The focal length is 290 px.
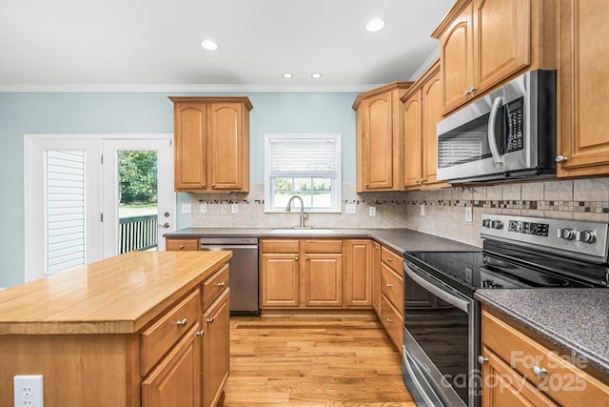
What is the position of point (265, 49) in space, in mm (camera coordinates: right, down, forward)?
(-372, -1489, 2838)

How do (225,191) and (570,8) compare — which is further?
(225,191)

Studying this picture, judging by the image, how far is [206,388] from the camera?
144 cm

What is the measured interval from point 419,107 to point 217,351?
251 cm

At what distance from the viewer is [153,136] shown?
12.2ft

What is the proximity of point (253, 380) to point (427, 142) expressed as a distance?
7.58 feet

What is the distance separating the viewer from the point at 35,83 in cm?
366

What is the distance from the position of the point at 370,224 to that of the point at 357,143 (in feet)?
3.37

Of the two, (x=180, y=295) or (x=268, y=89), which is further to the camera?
(x=268, y=89)

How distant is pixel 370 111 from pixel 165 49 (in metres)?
2.18

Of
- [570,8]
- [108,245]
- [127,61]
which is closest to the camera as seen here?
[570,8]

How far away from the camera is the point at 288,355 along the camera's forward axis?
7.89 ft

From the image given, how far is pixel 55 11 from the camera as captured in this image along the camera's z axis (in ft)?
7.55

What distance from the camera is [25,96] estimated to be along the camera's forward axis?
12.2 feet

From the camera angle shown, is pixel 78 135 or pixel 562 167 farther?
pixel 78 135

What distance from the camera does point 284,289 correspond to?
3137 mm

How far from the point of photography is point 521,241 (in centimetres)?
162

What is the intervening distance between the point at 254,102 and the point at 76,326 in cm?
334

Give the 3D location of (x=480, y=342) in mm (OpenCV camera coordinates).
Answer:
(688, 544, 1150)

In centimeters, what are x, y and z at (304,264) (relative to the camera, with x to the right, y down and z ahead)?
(1, 65, 313)

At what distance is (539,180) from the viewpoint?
5.30 feet

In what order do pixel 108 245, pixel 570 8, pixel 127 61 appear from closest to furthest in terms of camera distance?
pixel 570 8
pixel 127 61
pixel 108 245

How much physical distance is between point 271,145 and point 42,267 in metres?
3.29
